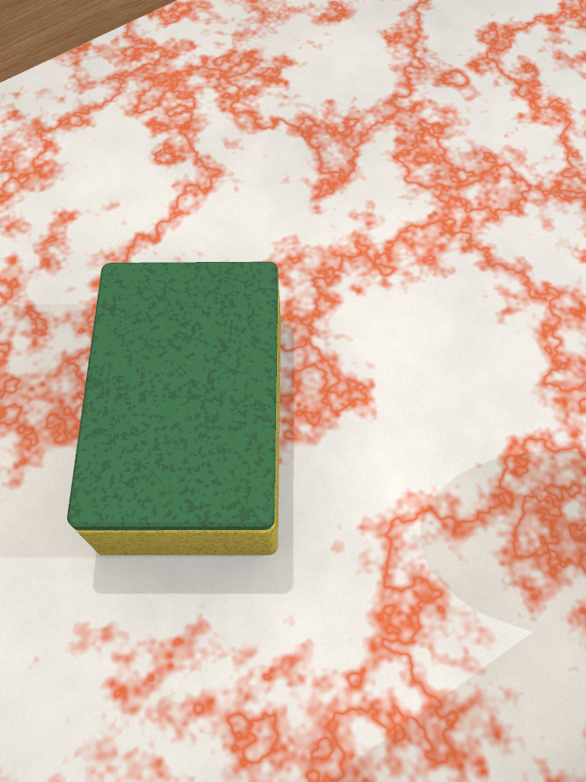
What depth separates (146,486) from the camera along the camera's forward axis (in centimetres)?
24.6

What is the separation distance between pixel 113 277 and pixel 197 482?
0.288 ft

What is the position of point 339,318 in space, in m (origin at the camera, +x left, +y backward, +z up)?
(-0.019, -0.319, 0.030)

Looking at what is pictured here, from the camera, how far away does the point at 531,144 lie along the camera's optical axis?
1.182 feet

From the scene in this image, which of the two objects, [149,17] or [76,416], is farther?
[149,17]

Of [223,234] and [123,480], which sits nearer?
[123,480]

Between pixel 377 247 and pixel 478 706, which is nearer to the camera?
pixel 478 706

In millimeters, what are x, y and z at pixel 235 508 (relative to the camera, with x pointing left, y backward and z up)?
(18, -243, -37)

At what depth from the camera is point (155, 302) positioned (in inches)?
10.93

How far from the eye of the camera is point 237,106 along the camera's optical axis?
14.73 inches

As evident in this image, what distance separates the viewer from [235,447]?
0.827ft

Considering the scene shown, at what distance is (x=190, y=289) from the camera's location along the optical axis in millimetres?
280

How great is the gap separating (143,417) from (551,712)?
0.548 feet

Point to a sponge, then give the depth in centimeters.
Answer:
(181, 412), 25.8 centimeters

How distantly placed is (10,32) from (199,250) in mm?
1184

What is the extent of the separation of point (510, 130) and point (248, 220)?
134 millimetres

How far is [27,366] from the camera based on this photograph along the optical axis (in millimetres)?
312

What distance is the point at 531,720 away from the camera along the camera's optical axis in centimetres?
25.0
